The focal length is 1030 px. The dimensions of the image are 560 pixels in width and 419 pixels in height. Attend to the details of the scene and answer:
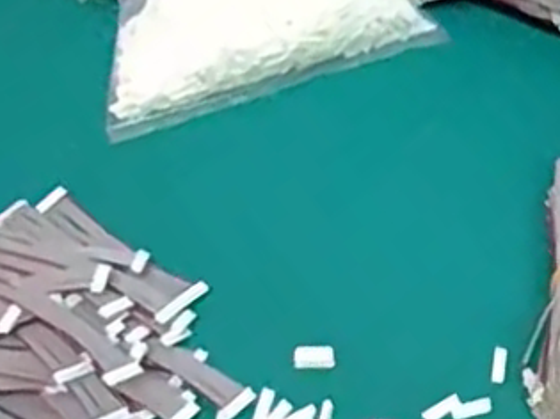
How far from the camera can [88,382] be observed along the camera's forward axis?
0.365 meters

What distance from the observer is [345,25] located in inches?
18.33

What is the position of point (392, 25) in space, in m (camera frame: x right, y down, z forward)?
(0.052, -0.084, 0.476)

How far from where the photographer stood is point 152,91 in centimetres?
47.2

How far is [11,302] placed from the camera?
0.383m

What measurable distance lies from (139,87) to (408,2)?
12.8 cm

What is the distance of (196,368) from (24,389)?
6.0cm

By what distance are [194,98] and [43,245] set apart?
0.106 m

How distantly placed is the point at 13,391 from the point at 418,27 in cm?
24.1

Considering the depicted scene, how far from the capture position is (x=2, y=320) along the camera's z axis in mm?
379

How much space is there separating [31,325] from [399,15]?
8.45 inches

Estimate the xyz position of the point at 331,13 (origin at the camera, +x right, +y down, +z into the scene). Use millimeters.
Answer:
(23, -86, 460)

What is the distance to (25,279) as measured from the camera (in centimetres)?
39.7

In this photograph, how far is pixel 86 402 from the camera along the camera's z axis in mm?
364

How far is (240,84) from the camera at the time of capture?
47.6 cm

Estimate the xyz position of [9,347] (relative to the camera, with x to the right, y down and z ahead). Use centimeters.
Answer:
(-9.6, 5.0, 38.3)

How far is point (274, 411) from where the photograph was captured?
361 millimetres
